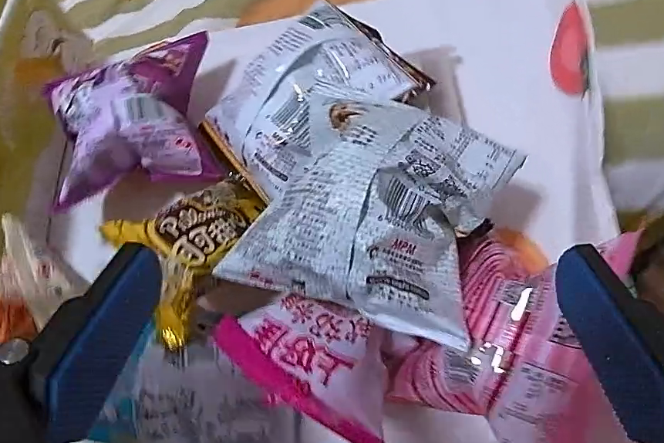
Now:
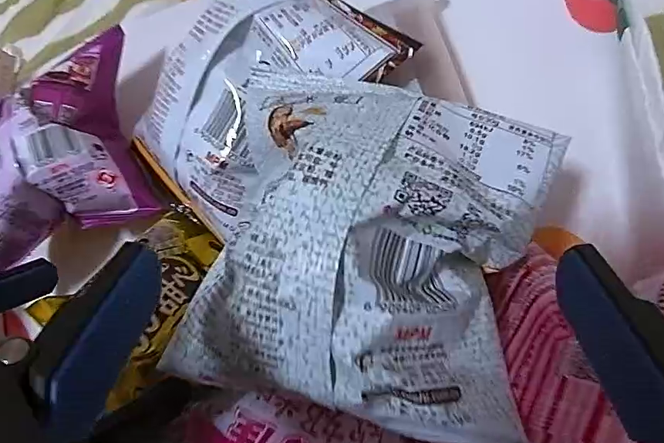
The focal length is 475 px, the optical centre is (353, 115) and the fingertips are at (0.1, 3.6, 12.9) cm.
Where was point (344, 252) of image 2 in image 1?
[372, 182]
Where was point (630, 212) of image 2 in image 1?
[573, 228]
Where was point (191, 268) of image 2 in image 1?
[240, 218]
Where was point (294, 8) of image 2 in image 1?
[351, 43]
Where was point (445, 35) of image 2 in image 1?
[455, 82]
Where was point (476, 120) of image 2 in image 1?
[463, 133]
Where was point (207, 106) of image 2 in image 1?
[279, 100]
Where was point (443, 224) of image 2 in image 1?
[432, 185]
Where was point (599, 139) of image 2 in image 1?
[557, 170]
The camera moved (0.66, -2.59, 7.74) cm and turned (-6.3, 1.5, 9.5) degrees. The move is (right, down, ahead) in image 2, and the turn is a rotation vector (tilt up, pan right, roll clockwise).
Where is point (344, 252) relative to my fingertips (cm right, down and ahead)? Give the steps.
Match in image 1: (372, 182)
Lens distortion: small
Corrected for the turn = (372, 182) rotated by (6.3, -1.5, -9.5) degrees = (366, 127)
Disparity in y = 127 - 252 = -125 px
Pixels from centre = 127 - 115 = 12 px
Depth = (focal length * move down - pixels from centre * move ahead) / disparity = (475 * (-2.59) - 12 * 7.74) / (-125) = (-1230.25 - 92.88) / (-125) = -1323.13 / (-125) = 10.6 cm
Right of the camera = (x - centre x) * depth / focal length = (344 - 353) * 10.6 / 475 = -0.2 cm
Down from the camera = (y - centre y) * depth / focal length = (252 - 115) * 10.6 / 475 = 3.1 cm
From the fingertips = (right, down, depth) - fingertips = (-0.2, 3.1, 10.6) - (0.1, 3.6, 12.9) = (-0.3, -0.5, -2.3) cm
Between the fingers? maybe
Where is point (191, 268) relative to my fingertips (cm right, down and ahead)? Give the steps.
Match in image 1: (240, 218)
Lens distortion: too large to triangulate
Depth ~ 18.5 cm
Right of the camera ~ -6.9 cm
Down from the camera ~ 6.5 cm
From the fingertips = (right, down, depth) - fingertips = (-6.9, 6.5, 18.5) - (0.1, 3.6, 12.9) = (-7.0, 2.9, 5.6) cm
Between the fingers? no
